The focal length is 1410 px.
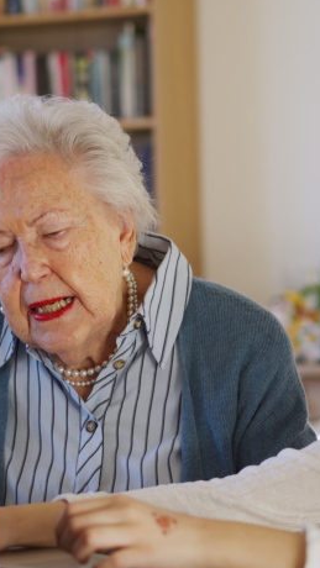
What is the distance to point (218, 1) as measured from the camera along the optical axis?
4.68 meters

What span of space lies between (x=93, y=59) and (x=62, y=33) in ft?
1.10

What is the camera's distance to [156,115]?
4443 millimetres

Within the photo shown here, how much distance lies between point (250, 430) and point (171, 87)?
295 cm

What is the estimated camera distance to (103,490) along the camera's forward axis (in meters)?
1.67

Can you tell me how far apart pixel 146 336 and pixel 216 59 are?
307cm

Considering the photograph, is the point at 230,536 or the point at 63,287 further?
the point at 63,287

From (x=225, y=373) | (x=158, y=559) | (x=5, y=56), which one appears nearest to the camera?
(x=158, y=559)

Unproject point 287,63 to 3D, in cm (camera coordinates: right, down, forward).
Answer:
(41, -72, 461)

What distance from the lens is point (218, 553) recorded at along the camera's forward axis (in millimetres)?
1095

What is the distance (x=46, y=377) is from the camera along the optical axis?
1758mm

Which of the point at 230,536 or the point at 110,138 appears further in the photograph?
the point at 110,138

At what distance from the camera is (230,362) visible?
170cm

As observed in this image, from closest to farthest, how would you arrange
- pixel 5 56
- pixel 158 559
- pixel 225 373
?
1. pixel 158 559
2. pixel 225 373
3. pixel 5 56

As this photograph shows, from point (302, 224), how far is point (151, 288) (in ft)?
9.55

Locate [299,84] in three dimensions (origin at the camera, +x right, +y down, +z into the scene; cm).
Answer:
(45, -65, 459)

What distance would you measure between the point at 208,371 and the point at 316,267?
2.93 m

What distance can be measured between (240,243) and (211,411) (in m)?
3.05

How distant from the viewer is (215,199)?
4.72m

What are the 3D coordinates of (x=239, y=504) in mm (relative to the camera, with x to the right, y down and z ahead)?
(78, 217, 1388)

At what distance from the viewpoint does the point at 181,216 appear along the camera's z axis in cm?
461

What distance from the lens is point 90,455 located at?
66.4 inches

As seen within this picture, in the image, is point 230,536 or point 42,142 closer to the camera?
point 230,536
